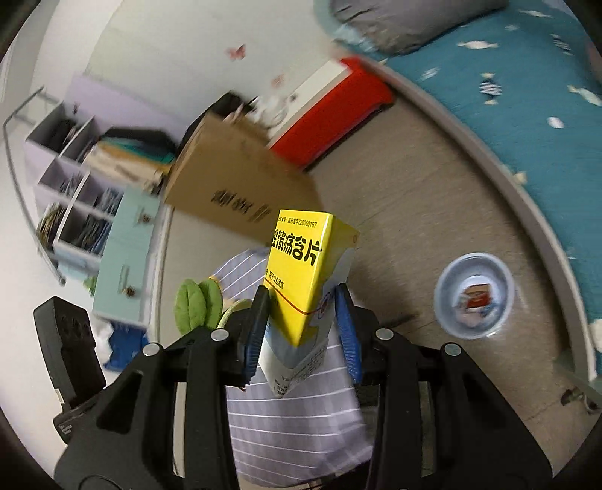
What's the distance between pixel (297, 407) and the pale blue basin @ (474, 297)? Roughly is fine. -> About 2 feet
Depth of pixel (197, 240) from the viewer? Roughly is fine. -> About 4 feet
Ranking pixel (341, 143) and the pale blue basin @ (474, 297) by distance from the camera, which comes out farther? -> Pixel (341, 143)
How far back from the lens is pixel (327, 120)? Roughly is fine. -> About 4 feet
